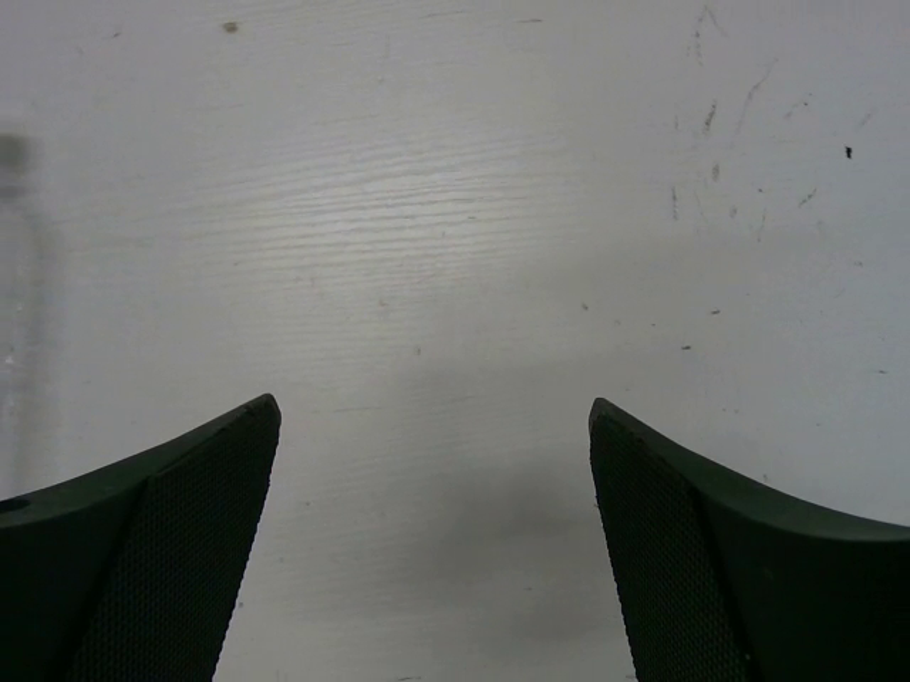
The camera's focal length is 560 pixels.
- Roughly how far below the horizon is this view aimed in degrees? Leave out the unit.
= 89
